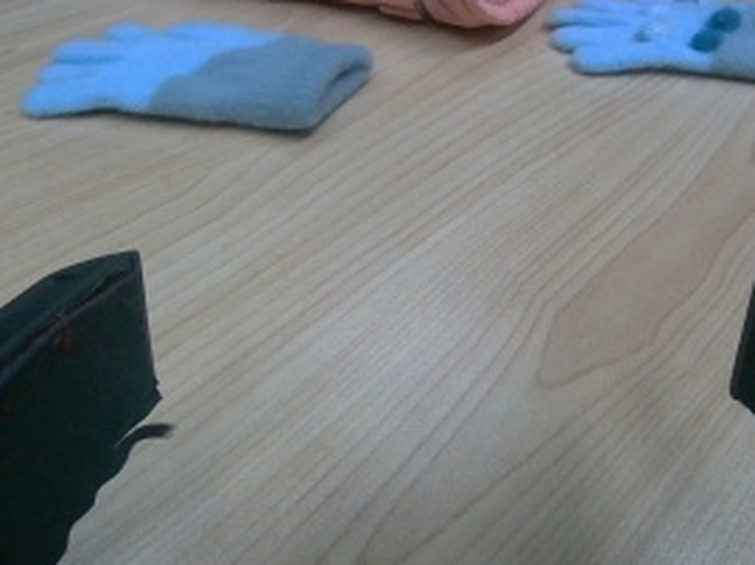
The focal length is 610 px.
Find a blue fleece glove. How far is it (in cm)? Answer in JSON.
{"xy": [205, 71], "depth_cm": 23.6}
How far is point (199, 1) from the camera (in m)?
0.320
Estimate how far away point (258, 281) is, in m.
0.169
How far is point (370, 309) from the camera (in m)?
0.161
